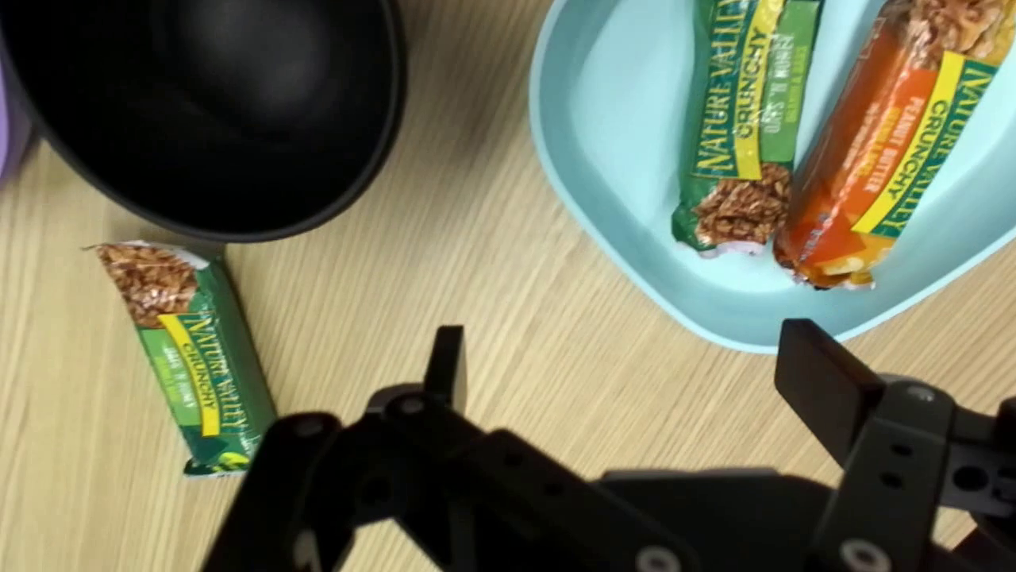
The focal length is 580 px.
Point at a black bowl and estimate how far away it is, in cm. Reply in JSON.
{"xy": [222, 119], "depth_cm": 22.1}
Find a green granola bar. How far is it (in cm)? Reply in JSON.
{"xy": [745, 119], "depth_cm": 22.0}
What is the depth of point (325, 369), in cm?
29.4
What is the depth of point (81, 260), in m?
0.274
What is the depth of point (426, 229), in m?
0.259
